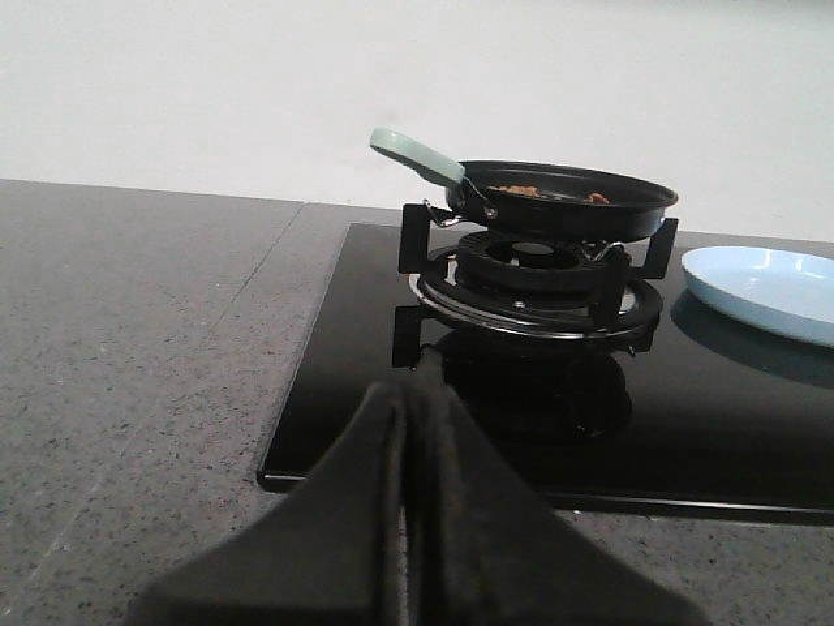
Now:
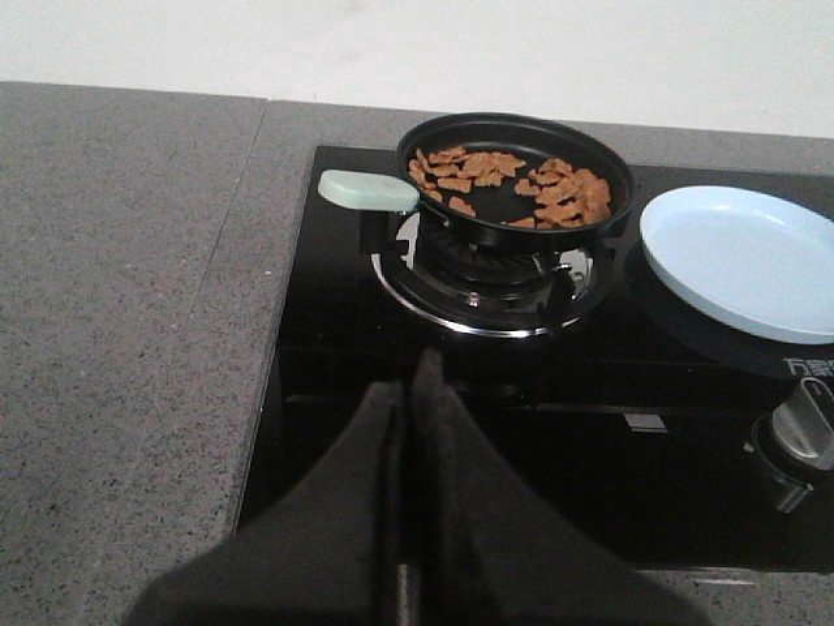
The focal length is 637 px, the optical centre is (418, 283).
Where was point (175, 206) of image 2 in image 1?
[211, 254]
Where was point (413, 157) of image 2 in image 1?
hidden
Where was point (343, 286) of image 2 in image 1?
[380, 302]
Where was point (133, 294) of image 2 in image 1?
[163, 303]
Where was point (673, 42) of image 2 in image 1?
[682, 151]
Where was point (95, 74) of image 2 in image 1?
[145, 180]
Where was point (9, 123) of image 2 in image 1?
[58, 204]
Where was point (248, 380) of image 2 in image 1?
[280, 361]
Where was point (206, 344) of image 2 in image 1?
[237, 336]
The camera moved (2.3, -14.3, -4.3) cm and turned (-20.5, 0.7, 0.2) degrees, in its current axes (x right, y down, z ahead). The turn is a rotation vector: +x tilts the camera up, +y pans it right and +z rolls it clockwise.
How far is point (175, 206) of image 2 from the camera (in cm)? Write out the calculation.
Match in image 1: (211, 254)
Lens distortion: small
Corrected for the turn = (211, 254) rotated by (20.5, -0.7, -0.2) degrees = (183, 11)
Shift in y = 11 - 206 = -195 px
Pixels from centre = 11 - 283 = -272 px
Depth = (focal length * move down - pixels from centre * move ahead) / shift = (637 * (-14.3) - (-272) * (-4.3)) / (-195) = (-9109.1 - 1169.6) / (-195) = -10278.7 / (-195) = 52.7 cm
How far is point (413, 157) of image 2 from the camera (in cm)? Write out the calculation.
Match in image 1: hidden, so can't triangulate
Depth: about 46.3 cm
